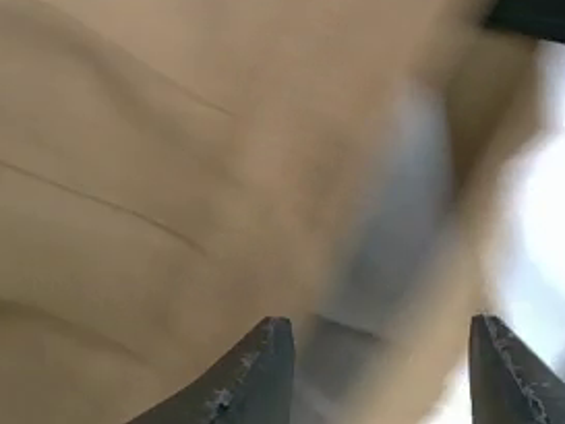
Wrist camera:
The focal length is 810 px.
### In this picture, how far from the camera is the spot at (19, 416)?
Approximately 22.8 cm

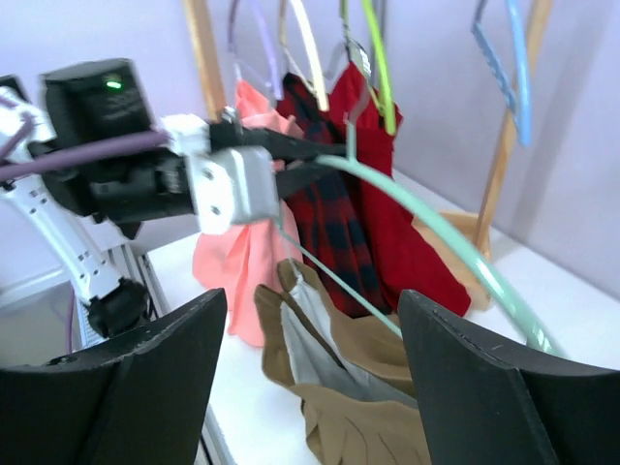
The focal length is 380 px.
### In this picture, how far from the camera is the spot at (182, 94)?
Approximately 79.5 cm

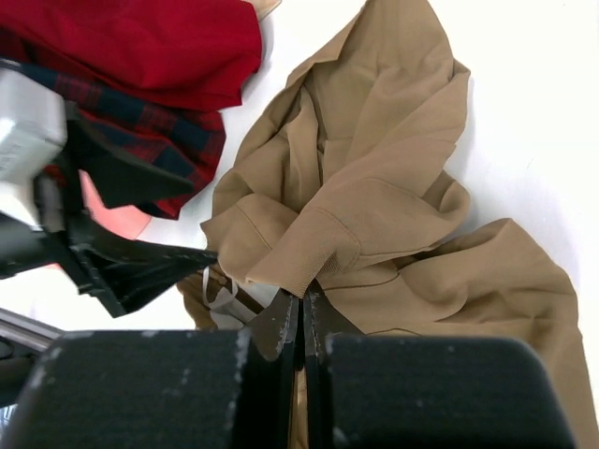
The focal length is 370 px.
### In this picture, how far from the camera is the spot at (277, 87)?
Approximately 46.6 cm

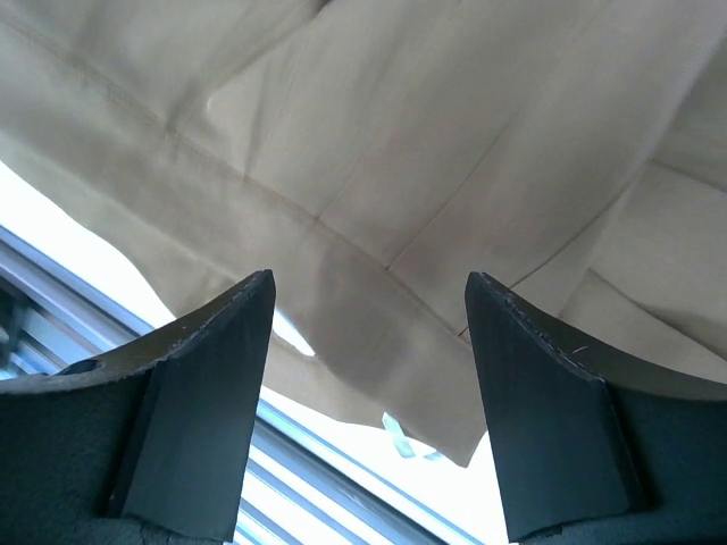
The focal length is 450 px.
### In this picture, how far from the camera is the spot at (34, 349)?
Approximately 37.8 cm

